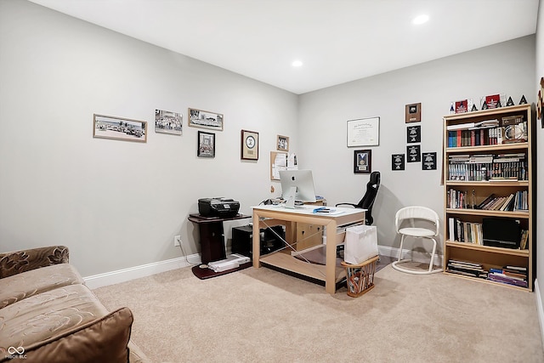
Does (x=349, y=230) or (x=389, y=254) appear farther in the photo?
(x=389, y=254)

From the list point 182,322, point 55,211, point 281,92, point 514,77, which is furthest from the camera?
point 281,92

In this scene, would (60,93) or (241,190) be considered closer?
(60,93)

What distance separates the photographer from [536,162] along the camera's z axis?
285 cm

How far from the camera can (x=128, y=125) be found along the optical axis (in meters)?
3.13

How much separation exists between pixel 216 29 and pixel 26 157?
2230 millimetres

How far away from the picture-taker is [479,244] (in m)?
3.15

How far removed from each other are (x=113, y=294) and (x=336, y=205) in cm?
319

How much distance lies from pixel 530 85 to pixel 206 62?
392cm

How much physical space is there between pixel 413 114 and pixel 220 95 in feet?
9.06

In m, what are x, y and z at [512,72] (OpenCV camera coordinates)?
(2.77, -1.25, 3.18)

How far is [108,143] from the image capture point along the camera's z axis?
9.79 ft

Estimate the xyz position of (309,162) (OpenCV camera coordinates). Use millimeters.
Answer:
(701, -346, 5113)

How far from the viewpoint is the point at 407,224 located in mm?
3963

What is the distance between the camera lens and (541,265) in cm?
216

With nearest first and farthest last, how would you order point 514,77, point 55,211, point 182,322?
point 182,322
point 55,211
point 514,77

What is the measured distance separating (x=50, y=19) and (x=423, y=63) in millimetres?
4370

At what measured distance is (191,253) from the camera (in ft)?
12.1

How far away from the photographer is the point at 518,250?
114 inches

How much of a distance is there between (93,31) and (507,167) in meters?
4.68

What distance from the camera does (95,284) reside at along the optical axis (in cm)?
289

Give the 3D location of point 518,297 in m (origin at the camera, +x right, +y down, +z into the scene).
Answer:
(2.36, 1.11, 2.64)

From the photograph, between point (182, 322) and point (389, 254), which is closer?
point (182, 322)
